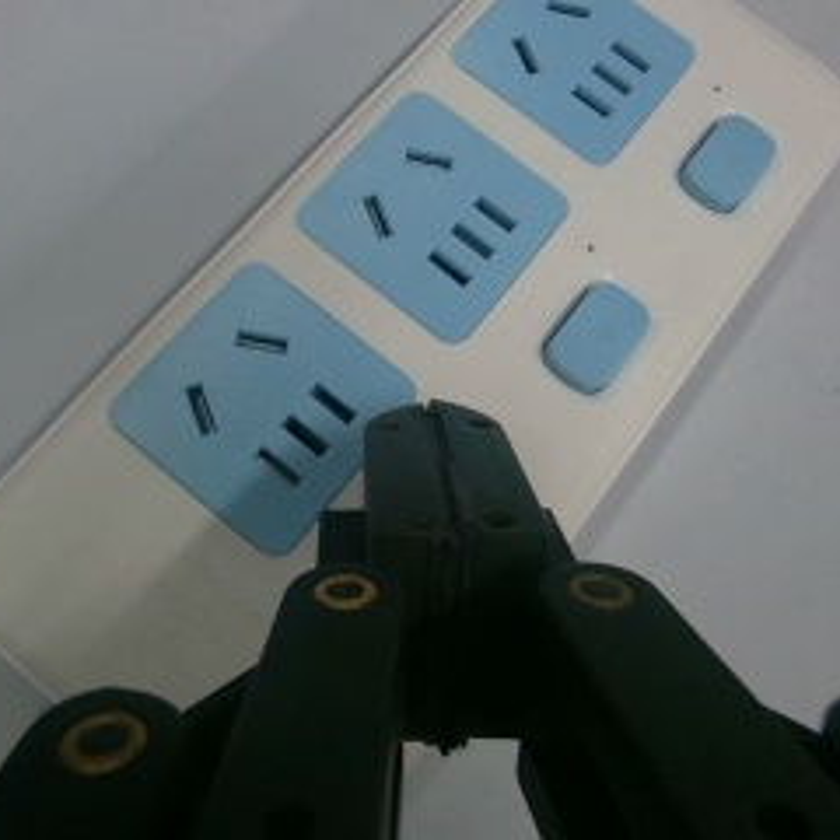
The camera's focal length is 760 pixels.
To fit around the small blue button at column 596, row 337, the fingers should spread 1.2 cm.
